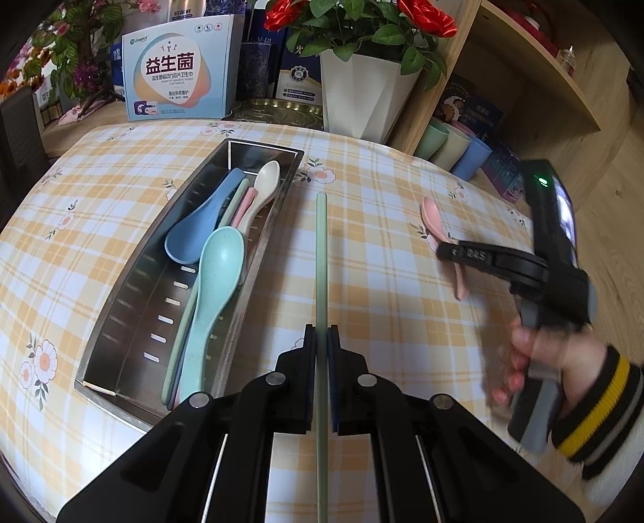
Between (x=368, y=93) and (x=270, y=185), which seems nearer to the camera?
(x=270, y=185)

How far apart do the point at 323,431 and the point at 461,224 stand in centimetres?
33.4

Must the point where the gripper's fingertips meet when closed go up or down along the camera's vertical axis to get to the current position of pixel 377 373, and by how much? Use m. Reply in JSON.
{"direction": "down", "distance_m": 0.045}

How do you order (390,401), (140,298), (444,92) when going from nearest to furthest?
(390,401) < (140,298) < (444,92)

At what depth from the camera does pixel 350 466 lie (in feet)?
0.42

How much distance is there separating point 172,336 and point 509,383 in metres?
0.26

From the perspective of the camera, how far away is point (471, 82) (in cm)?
47.2

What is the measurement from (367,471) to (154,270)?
0.715ft

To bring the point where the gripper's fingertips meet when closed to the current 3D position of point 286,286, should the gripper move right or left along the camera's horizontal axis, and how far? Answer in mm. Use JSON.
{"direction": "left", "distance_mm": 27}

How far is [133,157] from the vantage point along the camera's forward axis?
0.26 meters

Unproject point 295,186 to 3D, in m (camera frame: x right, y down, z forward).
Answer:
(-0.030, -0.094, 0.279)

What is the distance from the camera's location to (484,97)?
1.639ft

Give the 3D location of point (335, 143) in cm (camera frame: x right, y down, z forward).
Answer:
(2.3, -19.8, 36.0)

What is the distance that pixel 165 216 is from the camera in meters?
0.17

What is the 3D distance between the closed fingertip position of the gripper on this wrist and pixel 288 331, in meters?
0.05

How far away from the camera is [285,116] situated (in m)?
0.47

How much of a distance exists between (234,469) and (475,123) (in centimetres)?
81.8

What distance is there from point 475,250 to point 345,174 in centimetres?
21.4

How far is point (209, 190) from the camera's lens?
0.771 ft

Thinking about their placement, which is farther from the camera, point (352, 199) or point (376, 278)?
point (352, 199)

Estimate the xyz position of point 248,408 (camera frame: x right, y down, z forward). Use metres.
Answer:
(-0.022, 0.043, 0.064)

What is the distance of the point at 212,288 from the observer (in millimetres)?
162

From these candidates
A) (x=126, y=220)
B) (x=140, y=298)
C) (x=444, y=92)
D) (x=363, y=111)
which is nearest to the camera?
(x=140, y=298)

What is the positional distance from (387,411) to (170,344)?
0.15m

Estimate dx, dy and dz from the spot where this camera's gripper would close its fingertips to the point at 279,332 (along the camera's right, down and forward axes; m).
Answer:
(-0.029, 0.013, 0.046)

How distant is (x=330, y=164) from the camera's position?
1.074 ft

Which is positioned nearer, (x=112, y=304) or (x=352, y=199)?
(x=112, y=304)
